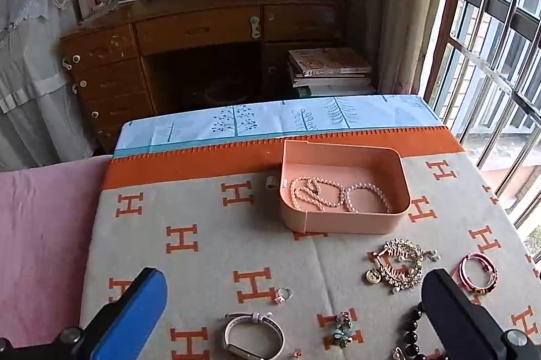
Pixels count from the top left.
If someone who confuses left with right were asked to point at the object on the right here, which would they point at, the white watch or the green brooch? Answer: the white watch
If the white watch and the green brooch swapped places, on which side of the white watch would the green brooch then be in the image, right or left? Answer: left
